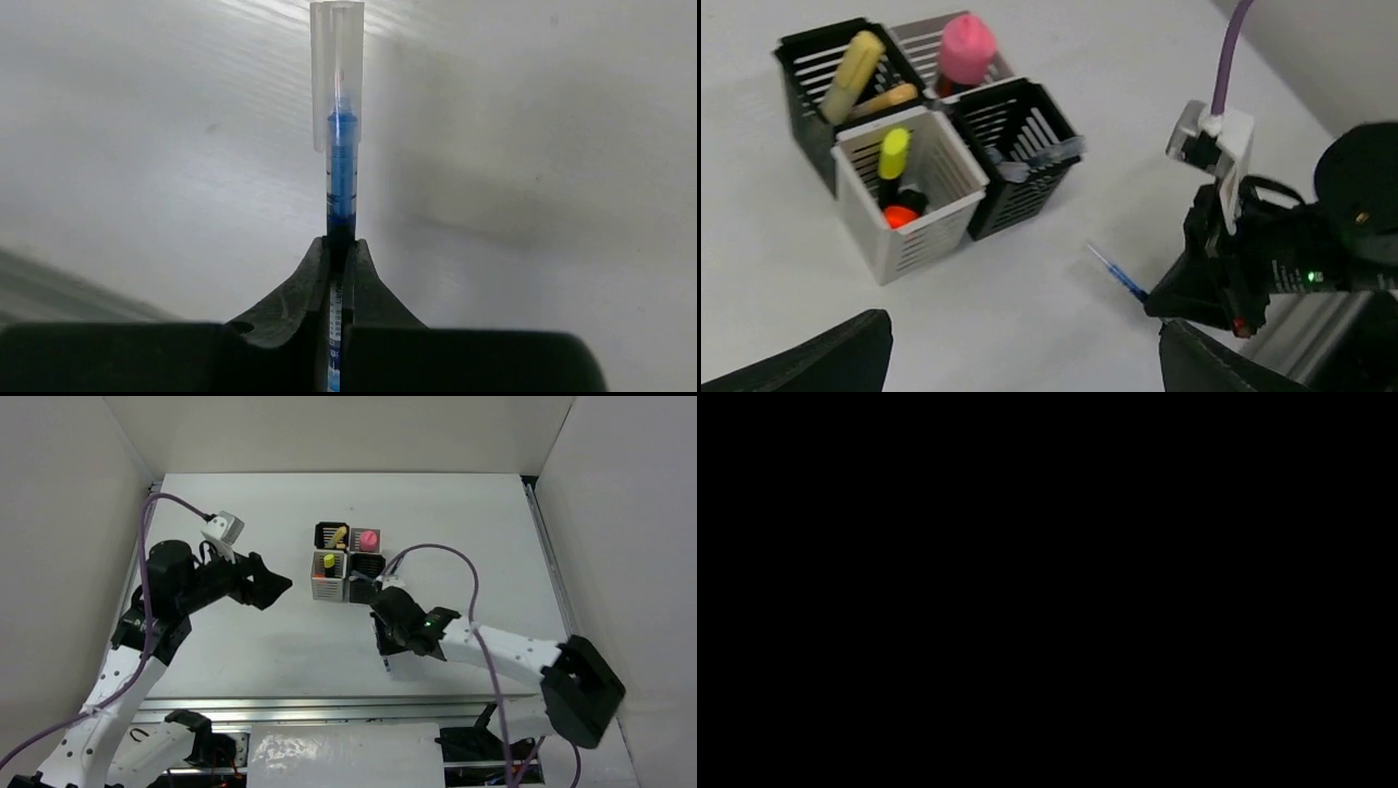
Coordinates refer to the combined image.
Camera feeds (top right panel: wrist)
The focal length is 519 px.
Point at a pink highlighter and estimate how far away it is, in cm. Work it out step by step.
Location: (967, 47)
Endpoints: (950, 82), (980, 19)
Span in pixels = sqrt((980 - 950)**2 + (82 - 19)**2) = 70 px
Real span ~ 5.3 cm
Distance = focal length * real span / span in pixels = 519 * 5.3 / 70 = 39.3 cm
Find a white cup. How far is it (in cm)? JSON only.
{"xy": [921, 242], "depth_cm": 38.8}
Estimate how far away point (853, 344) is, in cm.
12.3
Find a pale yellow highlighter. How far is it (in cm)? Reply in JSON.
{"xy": [847, 75], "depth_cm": 39.8}
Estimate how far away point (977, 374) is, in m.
0.43
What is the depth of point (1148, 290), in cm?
51.4
